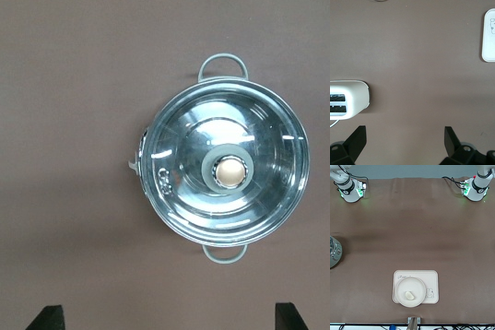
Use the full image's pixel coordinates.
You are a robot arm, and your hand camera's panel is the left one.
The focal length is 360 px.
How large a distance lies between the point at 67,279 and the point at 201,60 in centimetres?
46.7

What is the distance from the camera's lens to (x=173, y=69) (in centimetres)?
61.1

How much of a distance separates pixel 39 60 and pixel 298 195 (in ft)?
1.558

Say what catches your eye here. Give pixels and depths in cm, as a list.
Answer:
- pot [223,172]: 43.8 cm

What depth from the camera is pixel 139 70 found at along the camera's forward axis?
0.615 m

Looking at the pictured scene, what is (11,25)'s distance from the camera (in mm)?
617

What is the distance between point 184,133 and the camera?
53.6 cm

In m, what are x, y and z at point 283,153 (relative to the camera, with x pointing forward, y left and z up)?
(0.515, -0.175, 0.017)

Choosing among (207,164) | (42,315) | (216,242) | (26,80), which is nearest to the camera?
(42,315)

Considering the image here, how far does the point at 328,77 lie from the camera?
0.596m

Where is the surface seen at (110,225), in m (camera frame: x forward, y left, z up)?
(0.656, 0.097, -0.111)

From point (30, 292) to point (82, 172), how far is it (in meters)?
0.257

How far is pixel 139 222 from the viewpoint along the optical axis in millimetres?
652

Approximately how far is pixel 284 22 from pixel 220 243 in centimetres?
37.9

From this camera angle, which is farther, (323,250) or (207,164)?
(323,250)

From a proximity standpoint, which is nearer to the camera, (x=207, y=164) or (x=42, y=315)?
(x=42, y=315)

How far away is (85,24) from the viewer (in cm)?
61.0

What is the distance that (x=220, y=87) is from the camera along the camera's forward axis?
19.52 inches
